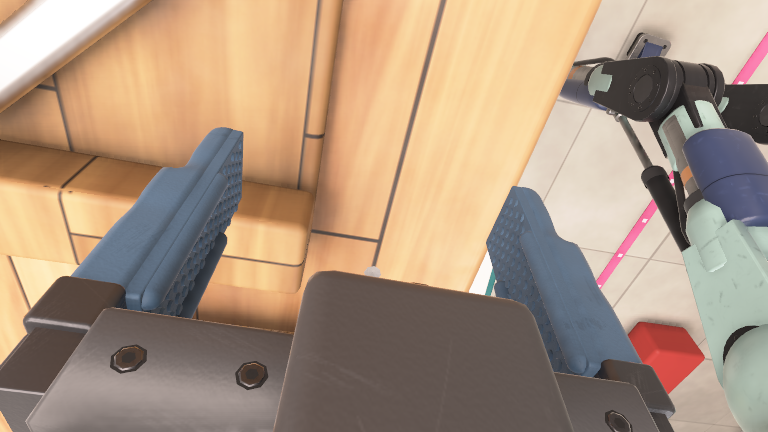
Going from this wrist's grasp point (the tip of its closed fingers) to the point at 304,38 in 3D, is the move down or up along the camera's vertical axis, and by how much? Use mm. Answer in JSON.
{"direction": "up", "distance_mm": 72}

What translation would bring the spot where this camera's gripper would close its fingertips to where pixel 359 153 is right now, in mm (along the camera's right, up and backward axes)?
(-11, 26, -87)

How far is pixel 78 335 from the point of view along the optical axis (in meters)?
0.07

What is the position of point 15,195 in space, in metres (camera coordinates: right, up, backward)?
(-0.171, 0.010, -0.200)

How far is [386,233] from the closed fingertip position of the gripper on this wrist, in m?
0.12

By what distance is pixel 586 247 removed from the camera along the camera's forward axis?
1.26 metres

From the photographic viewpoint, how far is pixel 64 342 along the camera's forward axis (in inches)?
2.89

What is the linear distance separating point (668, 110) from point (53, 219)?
628 mm

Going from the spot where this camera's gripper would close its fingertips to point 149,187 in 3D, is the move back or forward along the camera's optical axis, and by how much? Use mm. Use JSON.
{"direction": "back", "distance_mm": 48}

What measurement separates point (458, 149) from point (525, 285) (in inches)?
5.02

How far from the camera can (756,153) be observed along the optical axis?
1.478ft

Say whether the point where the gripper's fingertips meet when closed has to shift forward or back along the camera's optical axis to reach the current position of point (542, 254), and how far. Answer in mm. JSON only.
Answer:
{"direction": "back", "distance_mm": 33}

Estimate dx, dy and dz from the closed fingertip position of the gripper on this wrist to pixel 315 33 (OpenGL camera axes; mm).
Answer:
(-28, 74, -37)

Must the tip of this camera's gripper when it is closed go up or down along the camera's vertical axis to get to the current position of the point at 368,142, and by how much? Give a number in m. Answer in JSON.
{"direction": "up", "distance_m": 0.032}

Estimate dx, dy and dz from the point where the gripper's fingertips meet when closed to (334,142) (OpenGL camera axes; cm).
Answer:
(-2.4, 3.2, -8.3)

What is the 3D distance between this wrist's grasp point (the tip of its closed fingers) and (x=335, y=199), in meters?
0.11

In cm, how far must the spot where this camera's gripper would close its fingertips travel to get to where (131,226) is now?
8.2

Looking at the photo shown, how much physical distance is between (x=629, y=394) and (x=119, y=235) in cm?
10.7

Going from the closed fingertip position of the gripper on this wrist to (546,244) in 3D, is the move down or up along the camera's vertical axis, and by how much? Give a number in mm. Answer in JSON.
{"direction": "down", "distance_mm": 18}

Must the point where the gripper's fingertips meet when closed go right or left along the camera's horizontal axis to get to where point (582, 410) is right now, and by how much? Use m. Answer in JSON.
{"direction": "right", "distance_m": 0.037}
